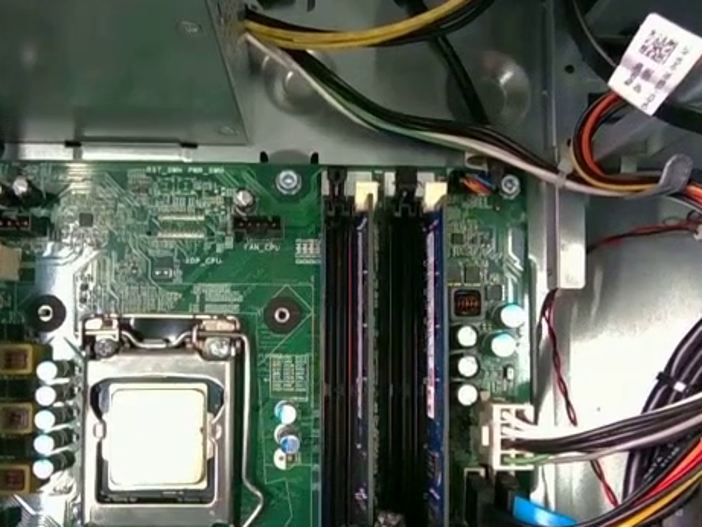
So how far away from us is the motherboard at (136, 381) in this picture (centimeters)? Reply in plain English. Along the camera's viewing axis, the motherboard at (136, 381) is 18.7 centimetres out.
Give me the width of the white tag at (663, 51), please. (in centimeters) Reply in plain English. The span of the white tag at (663, 51) from edge to edge is 1.3 centimetres.
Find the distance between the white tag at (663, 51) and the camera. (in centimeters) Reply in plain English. The z-distance from the camera to the white tag at (663, 51) is 12.5 centimetres.
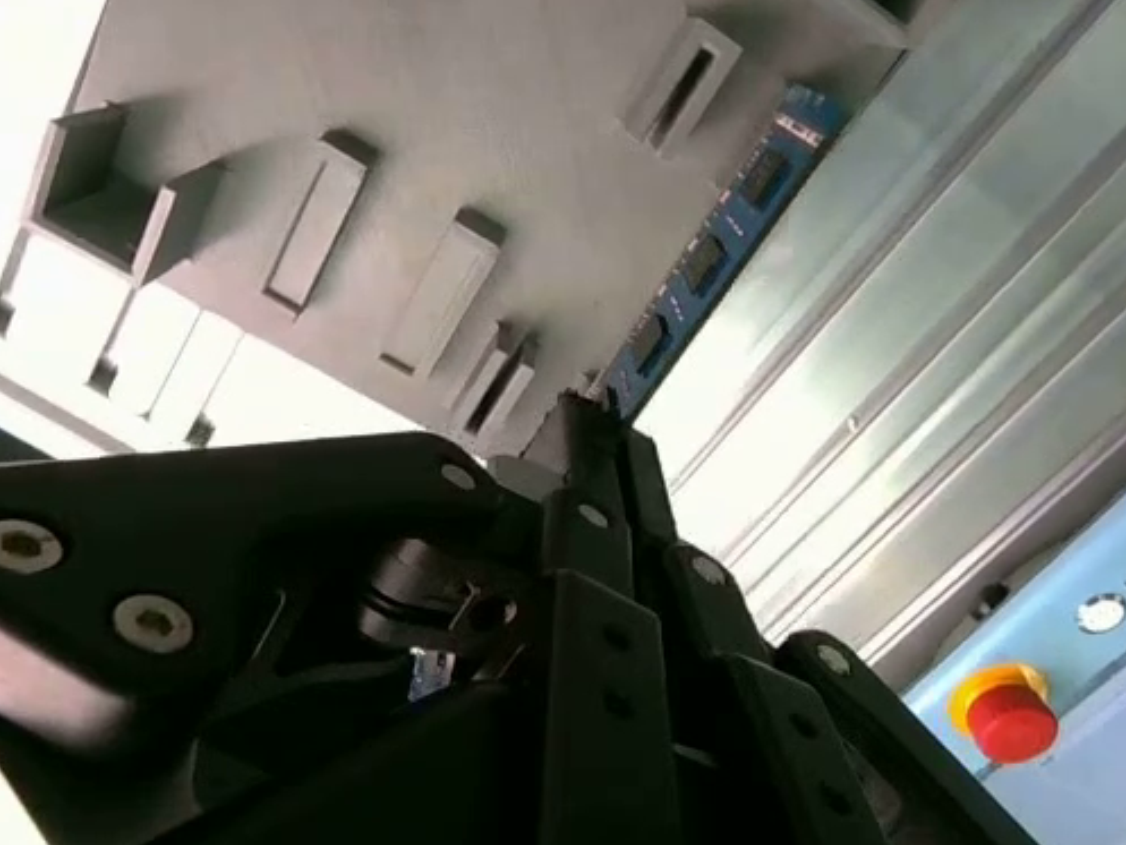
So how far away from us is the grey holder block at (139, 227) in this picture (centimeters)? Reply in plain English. Along the camera's viewing axis, the grey holder block at (139, 227) is 27.9 centimetres out.
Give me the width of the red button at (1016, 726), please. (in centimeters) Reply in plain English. The span of the red button at (1016, 726) from edge to edge is 2.7 centimetres.
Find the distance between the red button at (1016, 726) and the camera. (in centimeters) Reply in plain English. The z-distance from the camera to the red button at (1016, 726) is 32.0 centimetres.
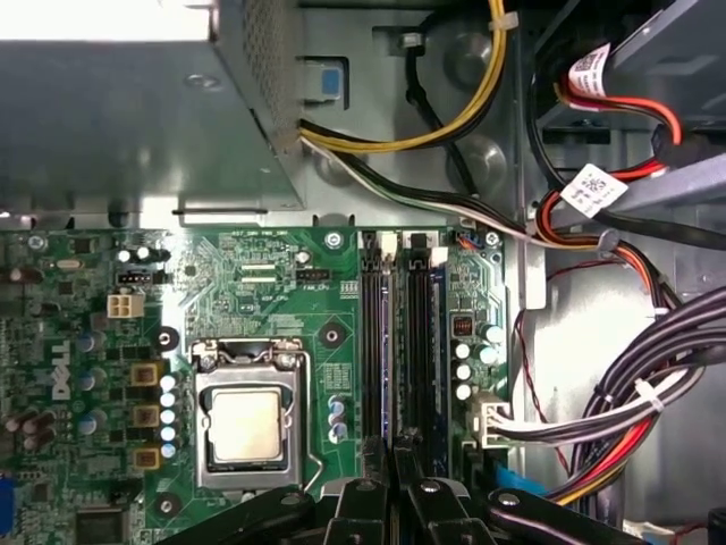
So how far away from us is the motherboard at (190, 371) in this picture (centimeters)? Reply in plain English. Along the camera's viewing axis, the motherboard at (190, 371) is 20.0 centimetres out.
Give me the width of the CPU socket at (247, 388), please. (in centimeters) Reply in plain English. The span of the CPU socket at (247, 388) from edge to edge is 4.5 centimetres.
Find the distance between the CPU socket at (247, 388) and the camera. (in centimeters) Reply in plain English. The z-distance from the camera to the CPU socket at (247, 388) is 19.8 centimetres.
